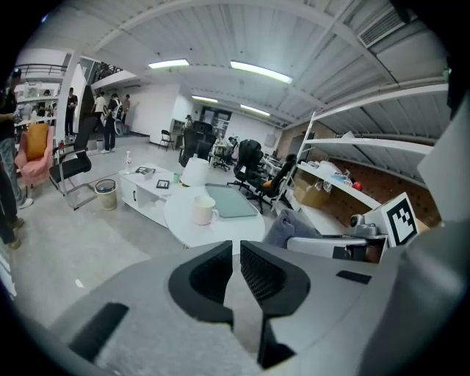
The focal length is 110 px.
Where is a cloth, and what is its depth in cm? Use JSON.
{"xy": [288, 226], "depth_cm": 14.2}
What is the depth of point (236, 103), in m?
4.12
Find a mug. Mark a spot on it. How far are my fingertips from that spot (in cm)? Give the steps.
Where the fingertips would meet: pixel (242, 237), depth ≈ 11.0 cm
Mug: pixel (204, 204), depth ≈ 39.2 cm
Forward = object depth - fingertip depth = 39.2 - 11.0 = 28.2 cm
Right of the fingertips ≈ -11.7 cm
Down from the fingertips ≈ 1.1 cm
Total distance = sqrt(forward^2 + right^2 + down^2) = sqrt(28.2^2 + (-11.7)^2 + 1.1^2) = 30.6 cm
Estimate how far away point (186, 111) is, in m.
3.97
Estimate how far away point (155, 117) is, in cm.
327.9
